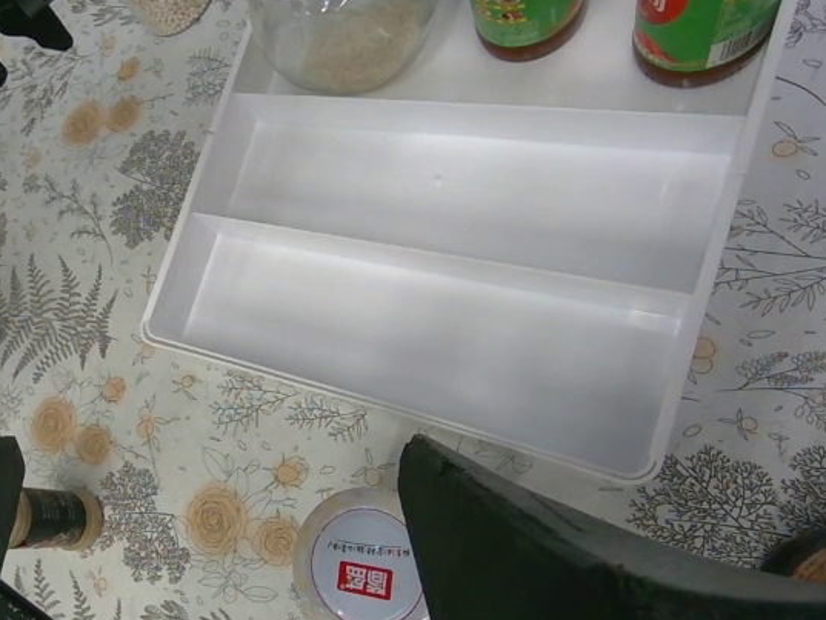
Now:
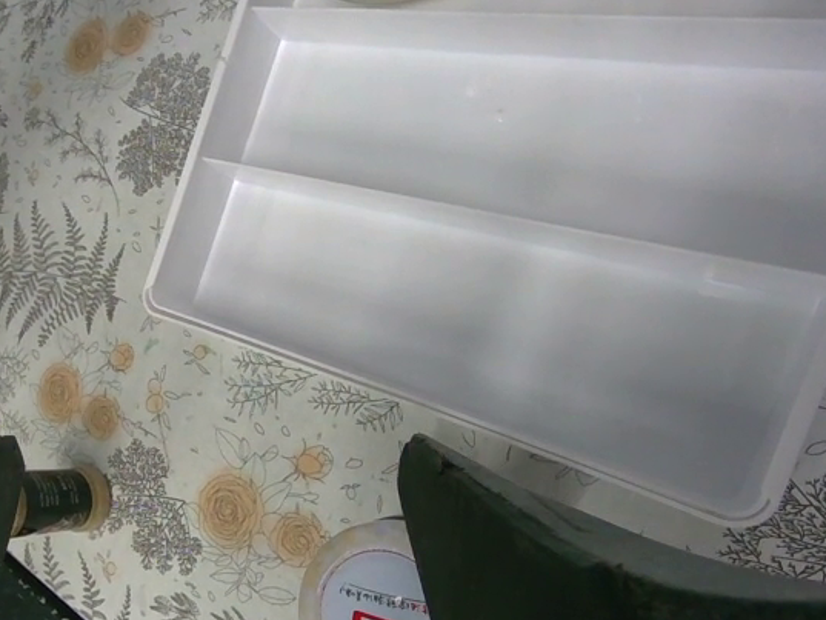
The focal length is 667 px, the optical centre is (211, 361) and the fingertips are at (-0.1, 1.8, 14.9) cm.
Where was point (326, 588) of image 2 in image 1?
[316, 546]
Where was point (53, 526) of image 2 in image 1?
[50, 541]
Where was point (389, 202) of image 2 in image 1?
[352, 247]
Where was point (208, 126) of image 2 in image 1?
[198, 186]
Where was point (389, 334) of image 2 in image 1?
[359, 356]
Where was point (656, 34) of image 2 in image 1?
[555, 121]
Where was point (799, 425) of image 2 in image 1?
[670, 407]
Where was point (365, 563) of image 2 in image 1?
[349, 520]
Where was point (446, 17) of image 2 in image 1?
[393, 104]
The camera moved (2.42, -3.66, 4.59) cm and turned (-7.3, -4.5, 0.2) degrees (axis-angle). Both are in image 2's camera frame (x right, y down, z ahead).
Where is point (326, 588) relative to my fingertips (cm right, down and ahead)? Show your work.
In image 1: (316, 546)
Lens distortion: small
Corrected for the turn = (316, 546) rotated by (7.3, 4.5, -0.2) degrees = (367, 459)
Parallax in y = 459 - 588 = -129 px
Pixels from centre = 459 - 361 = 98 px
Depth = (focal length * move down - pixels from centre * move ahead) / parallax = (667 * (-3.66) - 98 * 4.59) / (-129) = (-2441.22 - 449.82) / (-129) = -2891.04 / (-129) = 22.4 cm
Right of the camera = (x - centre x) * depth / focal length = (326 - 211) * 22.4 / 667 = 3.9 cm
Down from the camera = (y - centre y) * depth / focal length = (588 - 361) * 22.4 / 667 = 7.6 cm
Offset = (right, down, depth) - fingertips = (3.9, 7.6, 22.4) - (-0.1, 1.8, 14.9) = (4.0, 5.8, 7.5) cm
Would closing now pinch that exact spot? no
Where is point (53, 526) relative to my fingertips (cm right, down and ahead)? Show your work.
In image 1: (50, 541)
Lens distortion: small
Corrected for the turn = (50, 541) rotated by (7.3, 4.5, -0.2) degrees = (108, 451)
Parallax in y = 451 - 526 = -75 px
Pixels from centre = 451 - 361 = 90 px
Depth = (focal length * move down - pixels from centre * move ahead) / parallax = (667 * (-3.66) - 90 * 4.59) / (-75) = (-2441.22 - 413.1) / (-75) = -2854.32 / (-75) = 38.1 cm
Right of the camera = (x - centre x) * depth / focal length = (53 - 211) * 38.1 / 667 = -9.0 cm
Down from the camera = (y - centre y) * depth / focal length = (526 - 361) * 38.1 / 667 = 9.4 cm
Offset = (right, down, depth) - fingertips = (-9.0, 9.4, 38.1) - (-0.1, 1.8, 14.9) = (-8.9, 7.6, 23.2) cm
Would closing now pinch that exact spot? no
